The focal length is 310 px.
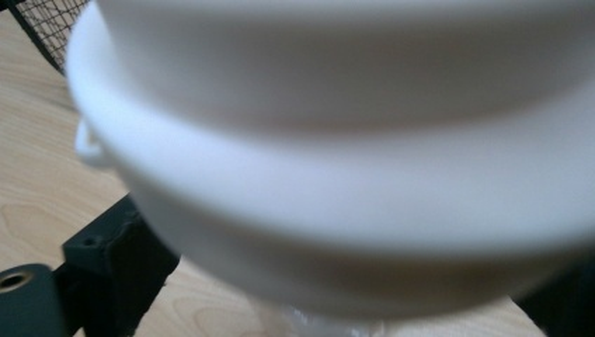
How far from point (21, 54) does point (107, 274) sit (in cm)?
45.2

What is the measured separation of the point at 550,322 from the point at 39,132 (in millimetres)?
361

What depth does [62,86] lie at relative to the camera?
0.319 metres

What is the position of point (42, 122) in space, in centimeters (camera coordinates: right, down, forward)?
(-23.7, -4.2, 28.3)

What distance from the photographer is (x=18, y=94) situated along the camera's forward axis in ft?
1.022

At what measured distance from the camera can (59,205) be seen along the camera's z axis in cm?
22.4

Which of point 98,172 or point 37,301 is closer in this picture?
point 37,301

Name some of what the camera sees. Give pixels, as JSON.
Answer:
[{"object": "white lid", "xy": [337, 153]}]

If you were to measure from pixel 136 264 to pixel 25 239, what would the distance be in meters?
0.211

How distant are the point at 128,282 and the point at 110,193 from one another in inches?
7.90

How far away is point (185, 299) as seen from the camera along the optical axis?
18.0 cm

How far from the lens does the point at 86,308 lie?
2.29 inches

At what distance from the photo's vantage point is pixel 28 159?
0.255 metres

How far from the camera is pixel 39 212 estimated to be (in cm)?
22.1

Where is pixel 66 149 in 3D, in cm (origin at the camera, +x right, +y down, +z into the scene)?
(-19.8, -1.6, 26.0)

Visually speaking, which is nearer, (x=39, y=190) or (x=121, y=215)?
(x=121, y=215)

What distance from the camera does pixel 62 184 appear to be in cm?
23.7
